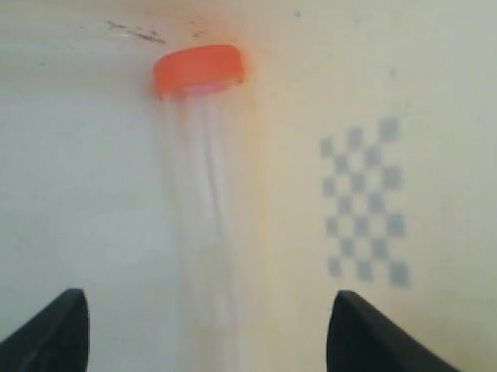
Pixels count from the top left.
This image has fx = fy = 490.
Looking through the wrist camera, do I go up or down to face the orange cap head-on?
Up.
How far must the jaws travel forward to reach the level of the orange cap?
Around 3.6in.
